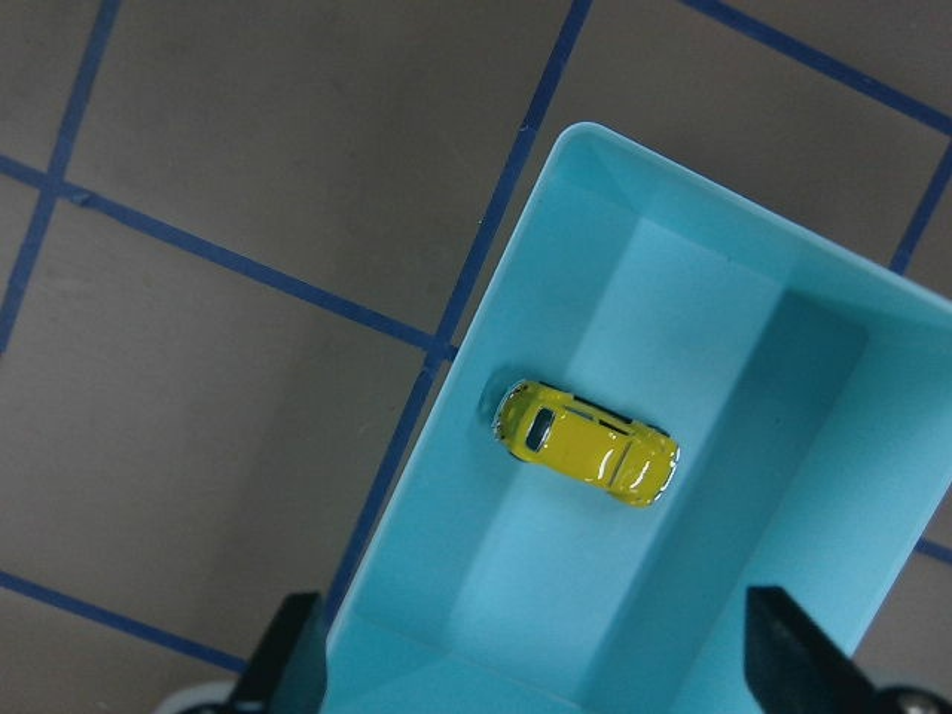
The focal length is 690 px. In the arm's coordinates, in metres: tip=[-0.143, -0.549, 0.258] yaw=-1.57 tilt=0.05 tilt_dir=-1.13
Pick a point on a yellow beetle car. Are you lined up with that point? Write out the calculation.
Yellow beetle car: at (551, 427)
Spot straight below the gripper: (481, 414)
Error right in the picture: about 0.037 m
Error up in the picture: about -0.002 m
Picture right, in the arm's axes = (cos(yaw), sin(yaw)) = (cos(-1.57), sin(-1.57)) = (0.001, -1.000)
Picture up, in the arm's axes = (-sin(yaw), cos(yaw)) = (1.000, 0.001)
Move = error right * picture right + error up * picture up = 0.037 * (0.001, -1.000) + (-0.002) * (1.000, 0.001) = (-0.002, -0.037) m
New position = tip + move = (-0.143, -0.549) + (-0.002, -0.037) = (-0.145, -0.586) m
Distance to move = sqrt((-0.002)^2 + (-0.037)^2) = 0.037 m
Lined up (within 0.02 m)? 0.037 >= 0.02, so no
